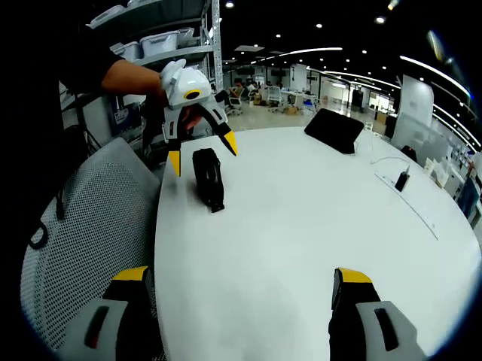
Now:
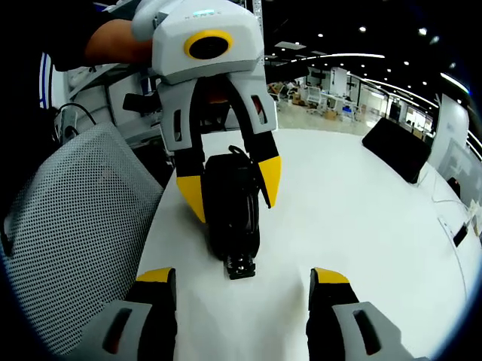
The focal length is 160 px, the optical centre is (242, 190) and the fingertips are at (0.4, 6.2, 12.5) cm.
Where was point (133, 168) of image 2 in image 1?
[141, 170]
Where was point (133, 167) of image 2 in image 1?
[141, 169]
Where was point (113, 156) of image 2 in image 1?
[127, 162]
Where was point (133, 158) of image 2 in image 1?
[140, 162]
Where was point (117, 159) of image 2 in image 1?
[130, 164]
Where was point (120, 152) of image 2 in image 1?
[131, 158]
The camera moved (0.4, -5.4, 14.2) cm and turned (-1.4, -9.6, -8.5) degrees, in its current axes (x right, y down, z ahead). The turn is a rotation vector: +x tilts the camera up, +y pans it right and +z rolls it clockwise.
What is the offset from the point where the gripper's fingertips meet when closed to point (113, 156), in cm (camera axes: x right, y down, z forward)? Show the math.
Match in image 1: (127, 162)
Lens distortion: too large to triangulate
Depth ≈ 18.0 cm
Right of the camera ≈ -19.7 cm
Down from the camera ≈ -5.1 cm
From the fingertips = (right, down, depth) − fingertips = (-19.7, -5.1, 18.0) − (0.4, 6.2, 12.5) = (-20.1, -11.3, 5.5) cm
Is that point where the fingertips would close? no
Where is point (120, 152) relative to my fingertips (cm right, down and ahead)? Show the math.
Match in image 1: (131, 158)
Lens distortion: large, but it has little effect on this depth
Corrected for the turn = (131, 158) rotated by (1.4, 9.6, 8.5) degrees = (172, 144)
Shift in x = 172 − 120 = 52 px
Pixels from centre = 172 − 242 = -70 px
Depth = (focal length × move right − pixels from centre × move ahead) ÷ shift = (160 × 0.4 − (-70) × 14.2) ÷ 52 = (64 − (-994)) ÷ 52 = 1058 ÷ 52 = 20.3 cm
Right of the camera ≈ -20.4 cm
Down from the camera ≈ -6.4 cm
From the fingertips = (right, down, depth) − fingertips = (-20.4, -6.4, 20.3) − (0.4, 6.2, 12.5) = (-20.8, -12.6, 7.8) cm
Is that point where the fingertips would close? no
